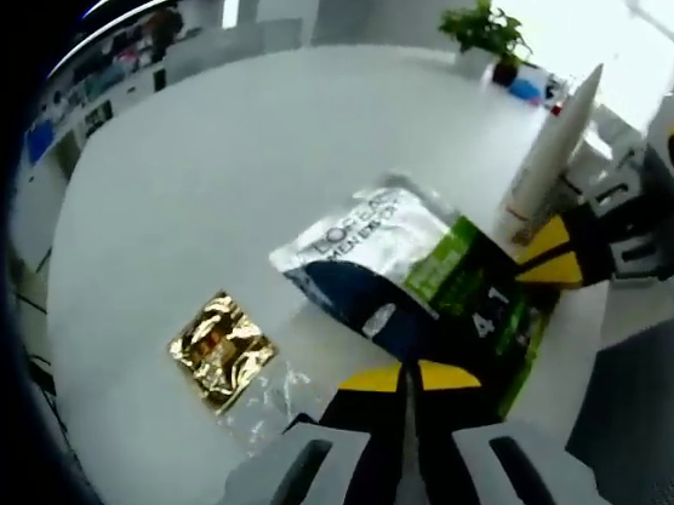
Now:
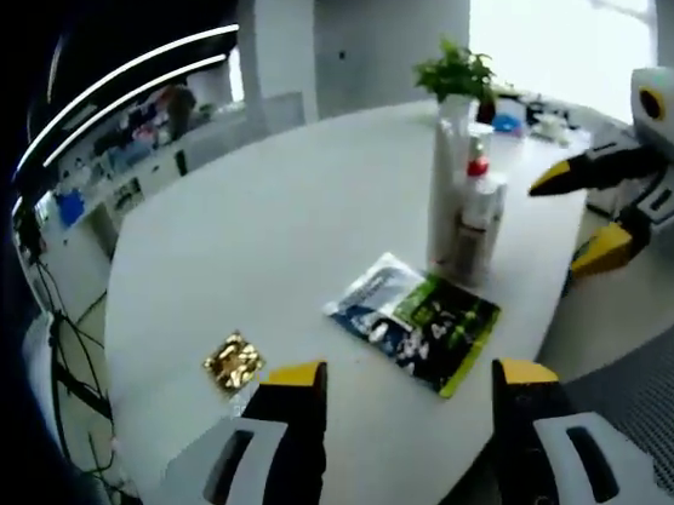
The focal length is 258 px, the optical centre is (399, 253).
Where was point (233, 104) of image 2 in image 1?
[223, 29]
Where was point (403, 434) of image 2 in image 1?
hidden
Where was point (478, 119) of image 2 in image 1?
[493, 78]
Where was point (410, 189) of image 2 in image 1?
[445, 127]
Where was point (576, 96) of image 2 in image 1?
hidden
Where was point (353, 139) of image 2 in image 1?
[365, 67]
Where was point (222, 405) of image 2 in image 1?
[209, 420]
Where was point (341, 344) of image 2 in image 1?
hidden
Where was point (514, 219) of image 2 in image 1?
hidden
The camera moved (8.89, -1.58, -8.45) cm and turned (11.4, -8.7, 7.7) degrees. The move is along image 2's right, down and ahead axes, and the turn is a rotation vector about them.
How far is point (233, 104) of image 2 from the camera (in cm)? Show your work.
Same point in image 1: (223, 29)
Lens distortion: too large to triangulate
Depth by eye ≈ 287.6 cm
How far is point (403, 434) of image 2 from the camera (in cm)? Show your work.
Same point in image 1: hidden, so can't triangulate
Depth by eye ≈ 17.1 cm
